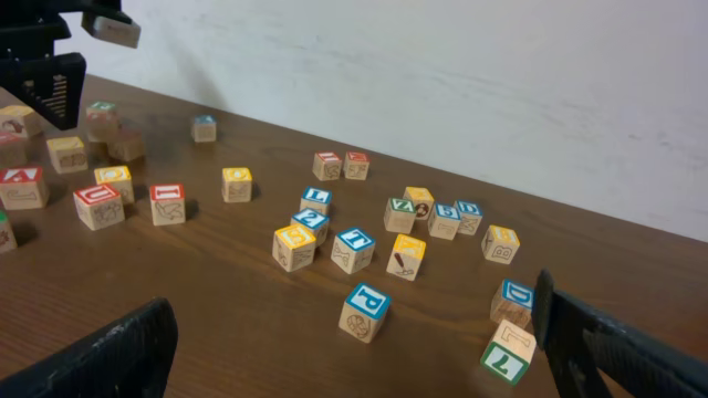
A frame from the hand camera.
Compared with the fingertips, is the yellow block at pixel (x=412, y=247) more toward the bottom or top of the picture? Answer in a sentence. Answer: The yellow block at pixel (x=412, y=247) is closer to the top edge than the fingertips.
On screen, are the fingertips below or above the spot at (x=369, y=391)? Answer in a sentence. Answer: In the picture, the fingertips are above the spot at (x=369, y=391).
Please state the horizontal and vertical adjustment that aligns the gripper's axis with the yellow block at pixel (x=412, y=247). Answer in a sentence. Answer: To line the gripper up with the yellow block at pixel (x=412, y=247) in its own frame, it should move 6.0 centimetres right and 12.4 centimetres down.
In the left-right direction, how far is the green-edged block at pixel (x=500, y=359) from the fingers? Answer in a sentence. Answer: Compared with the fingertips, the green-edged block at pixel (x=500, y=359) sits off to the side by 11.9 centimetres right.
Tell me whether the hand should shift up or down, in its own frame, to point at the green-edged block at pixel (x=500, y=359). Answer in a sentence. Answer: To aim directly at the green-edged block at pixel (x=500, y=359), the end effector must shift, in its own frame, down.
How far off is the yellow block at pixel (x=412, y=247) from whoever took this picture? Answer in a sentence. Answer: The range from the camera to the yellow block at pixel (x=412, y=247) is 36.1 centimetres.
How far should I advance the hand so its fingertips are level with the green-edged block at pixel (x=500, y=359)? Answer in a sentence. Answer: Along where the gripper points, the separation between its tips and the green-edged block at pixel (x=500, y=359) is 13.4 centimetres.
